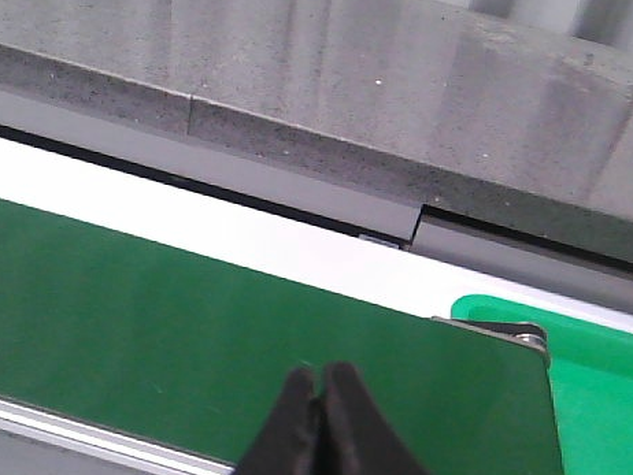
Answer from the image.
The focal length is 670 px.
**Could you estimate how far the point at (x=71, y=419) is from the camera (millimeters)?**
~318 millimeters

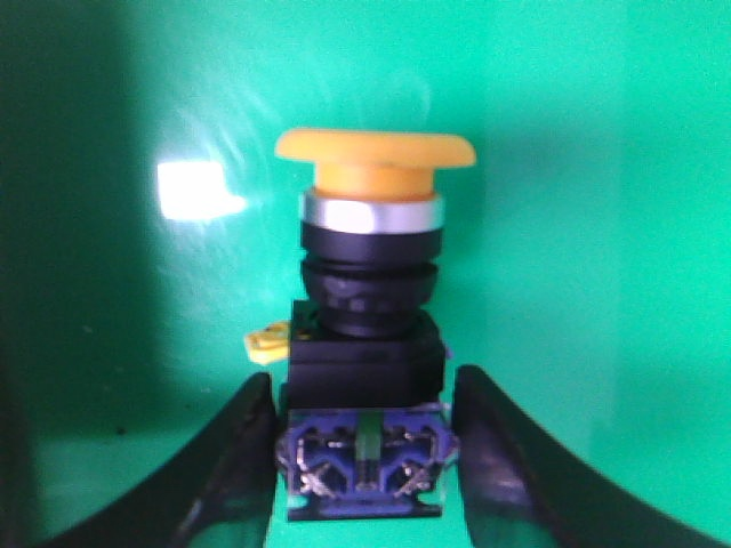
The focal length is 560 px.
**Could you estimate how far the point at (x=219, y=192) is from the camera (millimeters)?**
~131 millimeters

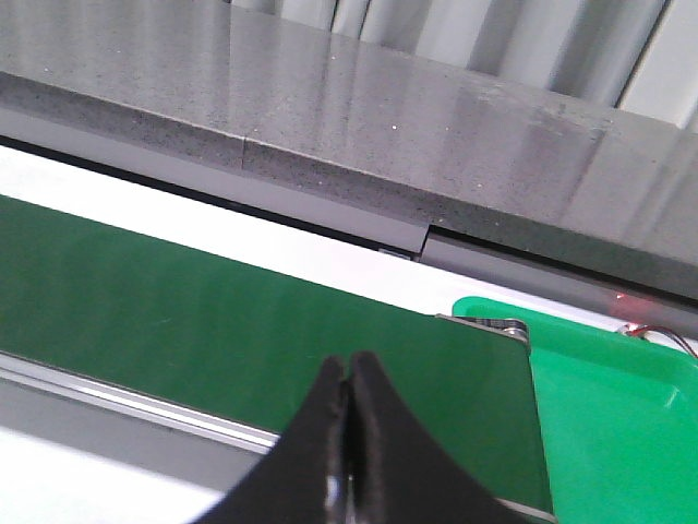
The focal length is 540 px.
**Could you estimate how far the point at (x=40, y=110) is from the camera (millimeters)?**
~611 millimeters

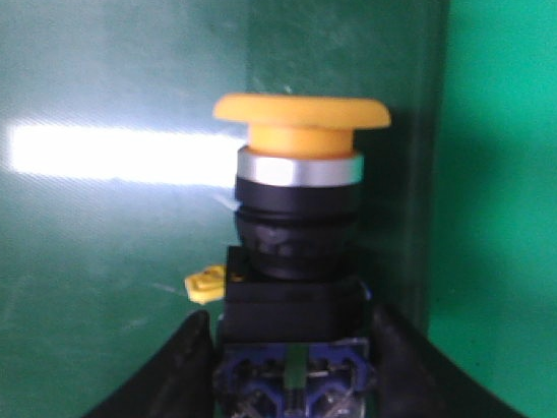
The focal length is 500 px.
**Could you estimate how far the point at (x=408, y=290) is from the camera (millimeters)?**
~146 millimeters

